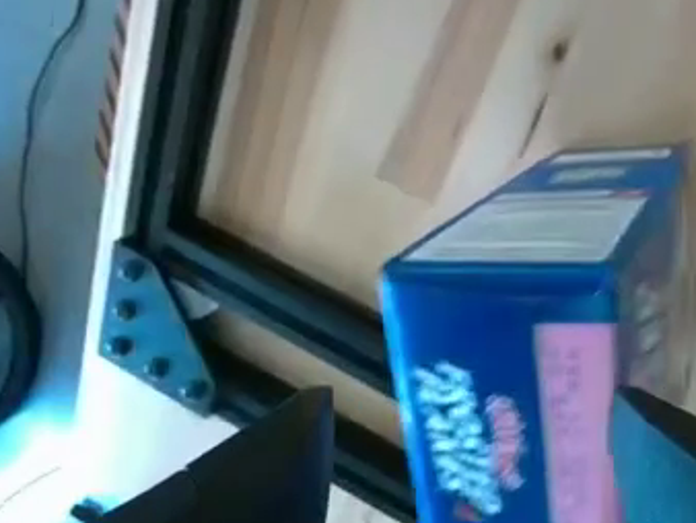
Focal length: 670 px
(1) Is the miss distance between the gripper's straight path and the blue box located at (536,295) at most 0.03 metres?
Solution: Yes
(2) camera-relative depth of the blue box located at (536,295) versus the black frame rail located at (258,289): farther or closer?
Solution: closer
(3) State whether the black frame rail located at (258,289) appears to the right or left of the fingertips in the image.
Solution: left
